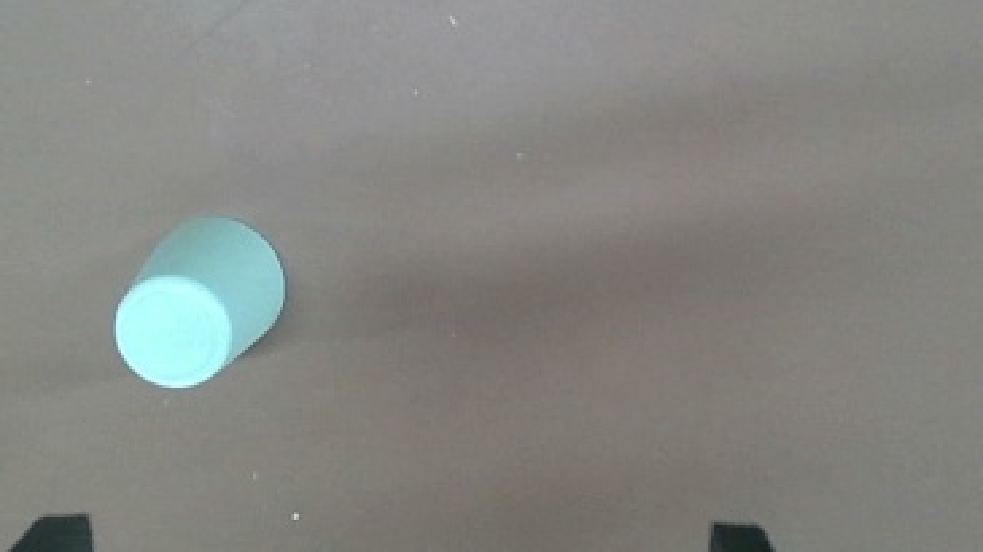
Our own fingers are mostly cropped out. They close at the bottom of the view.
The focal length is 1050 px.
the light blue cup at (x=208, y=292) depth along approach from fingertips - 0.328 m
required lateral move for the light blue cup at (x=208, y=292) - left
